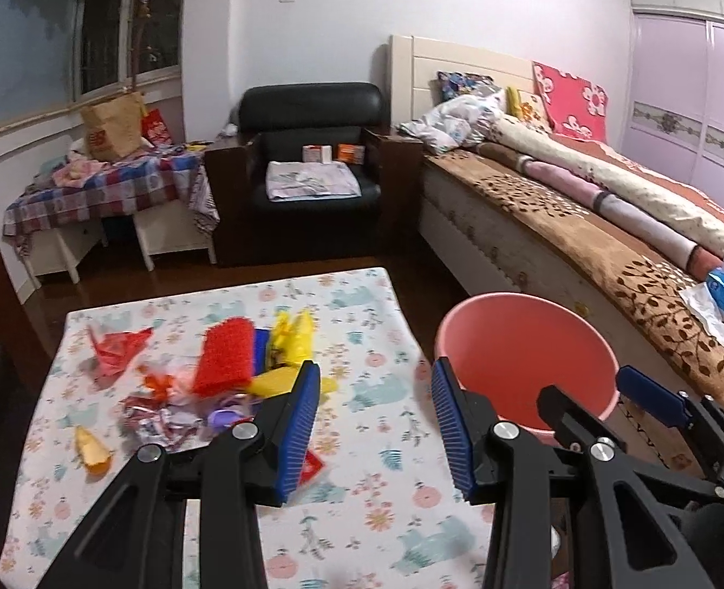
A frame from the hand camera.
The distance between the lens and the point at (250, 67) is 1.49 meters.
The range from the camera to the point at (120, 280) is 1.33 meters.
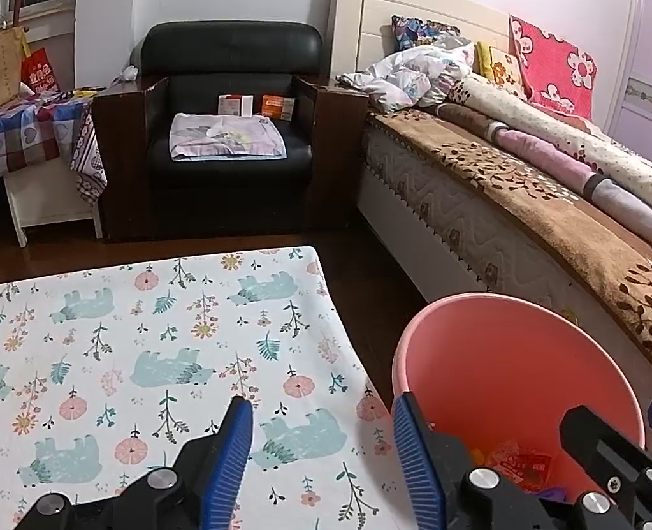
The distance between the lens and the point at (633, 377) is 0.43 meters.
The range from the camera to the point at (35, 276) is 1.07 meters.
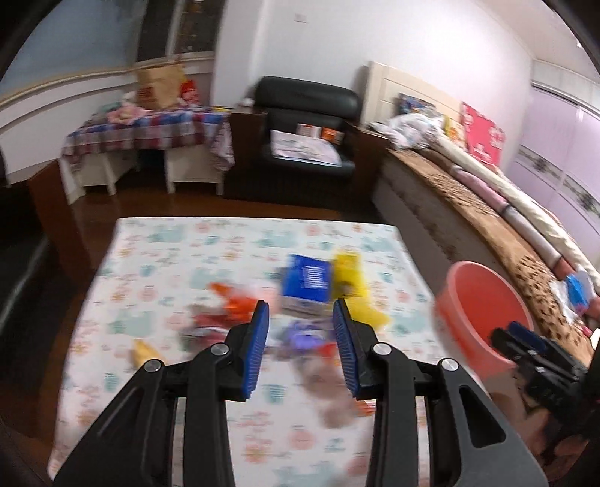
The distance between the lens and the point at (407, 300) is 0.31 meters.
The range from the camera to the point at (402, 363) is 0.07 meters.
